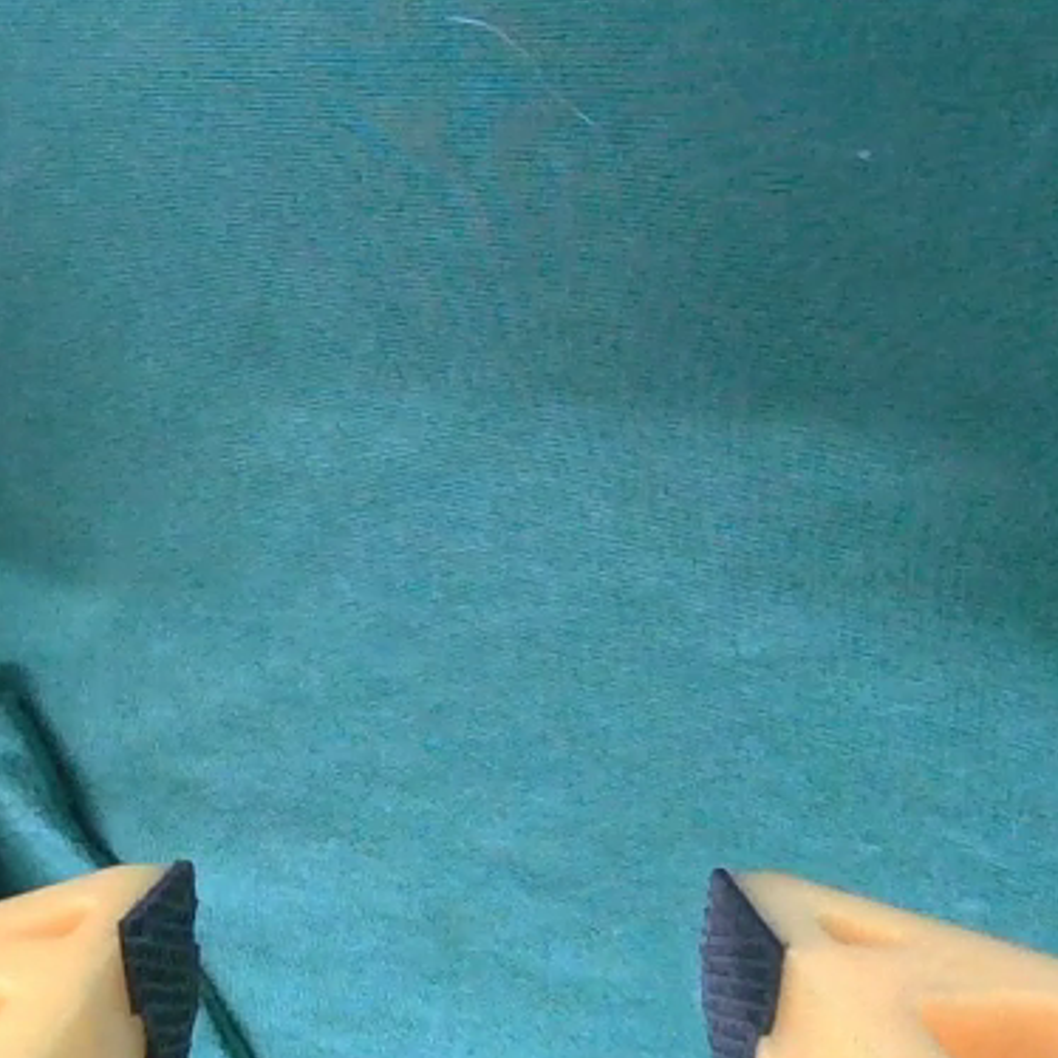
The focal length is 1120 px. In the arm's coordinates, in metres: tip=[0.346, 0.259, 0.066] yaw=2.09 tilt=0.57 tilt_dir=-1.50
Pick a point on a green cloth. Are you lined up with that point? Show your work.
Green cloth: at (558, 380)
Spot straight below the gripper: (655, 717)
Error right in the picture ≈ -0.013 m
Error up in the picture ≈ 0.041 m
Picture right, in the arm's axes = (cos(yaw), sin(yaw)) = (cos(2.09), sin(2.09)) = (-0.496, 0.868)
Picture up, in the arm's axes = (-sin(yaw), cos(yaw)) = (-0.868, -0.496)
Move = error right * picture right + error up * picture up = -0.013 * (-0.496, 0.868) + 0.041 * (-0.868, -0.496) = (-0.029, -0.032) m
Goal = tip + move = (0.346, 0.259) + (-0.029, -0.032) = (0.317, 0.227) m
Distance to move = sqrt((-0.029)^2 + (-0.032)^2) = 0.043 m
Lined up (within 0.02 m)? 0.043 >= 0.02, so no
